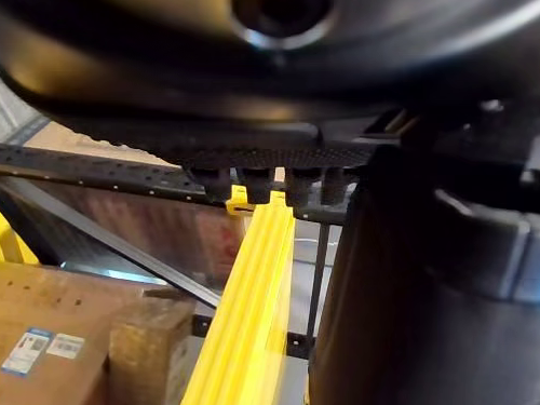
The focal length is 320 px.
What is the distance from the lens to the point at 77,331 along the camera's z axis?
48.0 cm

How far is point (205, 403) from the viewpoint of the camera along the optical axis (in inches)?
10.07

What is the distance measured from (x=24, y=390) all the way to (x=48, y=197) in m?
0.287

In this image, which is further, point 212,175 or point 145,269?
point 145,269

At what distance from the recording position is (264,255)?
13.89 inches

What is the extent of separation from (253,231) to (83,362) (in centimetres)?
31.5

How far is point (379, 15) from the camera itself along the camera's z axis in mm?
42

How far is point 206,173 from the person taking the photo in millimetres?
100

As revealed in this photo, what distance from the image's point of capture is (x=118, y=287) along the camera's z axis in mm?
525

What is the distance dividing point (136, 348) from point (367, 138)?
477 millimetres

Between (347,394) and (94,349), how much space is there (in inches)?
20.10

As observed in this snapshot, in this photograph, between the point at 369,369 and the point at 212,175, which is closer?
the point at 369,369

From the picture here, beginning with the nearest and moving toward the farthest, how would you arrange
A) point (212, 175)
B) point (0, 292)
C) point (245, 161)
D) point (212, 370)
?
1. point (245, 161)
2. point (212, 175)
3. point (212, 370)
4. point (0, 292)

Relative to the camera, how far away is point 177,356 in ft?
1.476

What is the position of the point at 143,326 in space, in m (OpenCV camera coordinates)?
(-0.176, 0.173, 0.442)

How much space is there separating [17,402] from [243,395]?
1.205ft

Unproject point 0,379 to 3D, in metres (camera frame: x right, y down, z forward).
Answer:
(-0.376, 0.247, 0.440)

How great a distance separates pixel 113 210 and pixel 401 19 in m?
0.652

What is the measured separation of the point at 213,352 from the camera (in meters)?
0.286

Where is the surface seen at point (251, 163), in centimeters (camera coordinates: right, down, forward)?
(-0.5, -1.0, 8.2)

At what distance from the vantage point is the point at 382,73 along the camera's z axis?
46 millimetres

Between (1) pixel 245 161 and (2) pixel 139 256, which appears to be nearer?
(1) pixel 245 161

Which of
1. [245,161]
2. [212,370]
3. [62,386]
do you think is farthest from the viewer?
[62,386]
